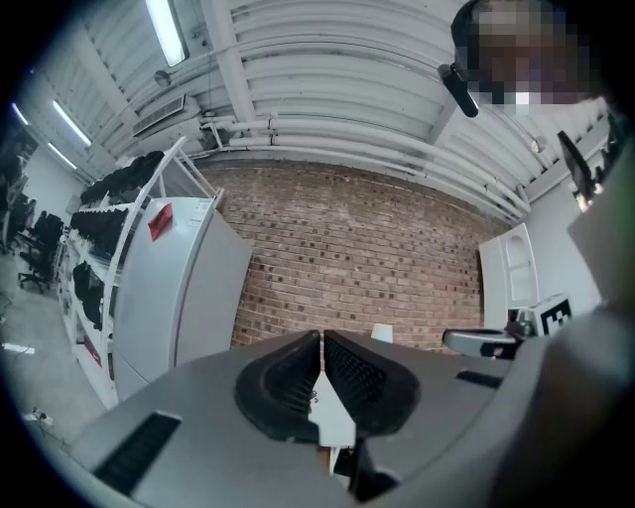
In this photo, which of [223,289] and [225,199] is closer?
[223,289]

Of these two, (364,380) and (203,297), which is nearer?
(364,380)

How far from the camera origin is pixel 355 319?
0.976 meters

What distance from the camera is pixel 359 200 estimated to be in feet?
4.140

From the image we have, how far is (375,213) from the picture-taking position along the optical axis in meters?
1.227

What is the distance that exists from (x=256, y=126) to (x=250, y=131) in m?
0.276

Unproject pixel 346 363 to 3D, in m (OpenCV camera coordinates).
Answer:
(0.017, 0.065, 0.078)

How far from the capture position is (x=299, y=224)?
1179 millimetres

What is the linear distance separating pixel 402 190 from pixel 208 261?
5.479 ft

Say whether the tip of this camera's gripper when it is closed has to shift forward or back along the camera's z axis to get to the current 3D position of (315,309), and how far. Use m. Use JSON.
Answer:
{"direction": "forward", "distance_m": 0.884}

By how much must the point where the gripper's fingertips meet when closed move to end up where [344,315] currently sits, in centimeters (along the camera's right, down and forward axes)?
(16.9, 35.9, 87.6)

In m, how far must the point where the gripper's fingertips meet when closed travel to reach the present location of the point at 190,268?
0.641

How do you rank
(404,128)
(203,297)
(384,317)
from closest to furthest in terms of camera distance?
(203,297) → (384,317) → (404,128)

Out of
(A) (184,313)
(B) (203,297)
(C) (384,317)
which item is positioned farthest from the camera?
(C) (384,317)

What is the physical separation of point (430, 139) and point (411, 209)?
840 mm

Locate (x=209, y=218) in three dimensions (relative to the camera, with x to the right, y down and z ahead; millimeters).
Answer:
(-473, -159, 554)

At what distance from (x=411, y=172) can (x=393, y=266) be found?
99.0 cm

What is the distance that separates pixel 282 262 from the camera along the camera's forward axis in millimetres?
1085

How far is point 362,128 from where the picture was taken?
0.981m

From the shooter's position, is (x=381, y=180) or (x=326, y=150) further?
(x=381, y=180)

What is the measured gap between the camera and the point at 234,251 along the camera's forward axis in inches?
31.66

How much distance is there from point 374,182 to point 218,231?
4.556 ft

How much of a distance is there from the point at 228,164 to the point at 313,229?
4.324 feet

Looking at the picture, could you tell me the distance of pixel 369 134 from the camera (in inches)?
39.57

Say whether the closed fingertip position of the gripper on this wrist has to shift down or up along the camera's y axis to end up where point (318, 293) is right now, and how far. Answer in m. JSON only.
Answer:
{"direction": "down", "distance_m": 0.211}

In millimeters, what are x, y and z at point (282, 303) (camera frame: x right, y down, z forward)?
(-257, 333, 1000)

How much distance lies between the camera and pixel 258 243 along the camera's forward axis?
1.124 meters
